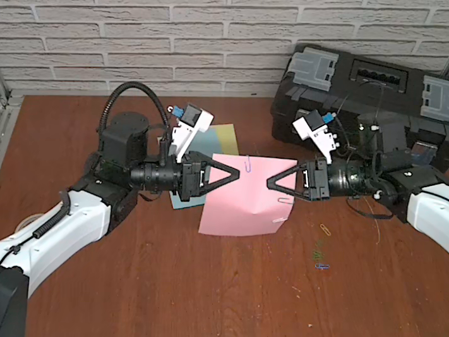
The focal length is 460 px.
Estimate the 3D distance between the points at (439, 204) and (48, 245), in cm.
47.8
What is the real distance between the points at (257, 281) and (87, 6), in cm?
72.1
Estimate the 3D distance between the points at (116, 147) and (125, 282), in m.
0.371
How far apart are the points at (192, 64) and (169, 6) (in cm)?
17.9
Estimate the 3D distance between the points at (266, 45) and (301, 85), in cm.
19.2
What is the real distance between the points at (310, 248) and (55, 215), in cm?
58.1
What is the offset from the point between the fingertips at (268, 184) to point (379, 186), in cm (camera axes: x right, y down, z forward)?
13.8, -0.9, -12.7
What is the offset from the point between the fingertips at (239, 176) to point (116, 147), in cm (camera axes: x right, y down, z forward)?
-18.3, -4.8, -10.1
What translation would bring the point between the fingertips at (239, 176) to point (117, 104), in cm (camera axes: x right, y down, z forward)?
-18.2, -11.0, -10.0
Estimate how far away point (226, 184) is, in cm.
75.1
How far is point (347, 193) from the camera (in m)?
0.721
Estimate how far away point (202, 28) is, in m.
1.114
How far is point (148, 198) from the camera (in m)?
0.750
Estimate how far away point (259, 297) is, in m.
0.889
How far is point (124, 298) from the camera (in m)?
0.881
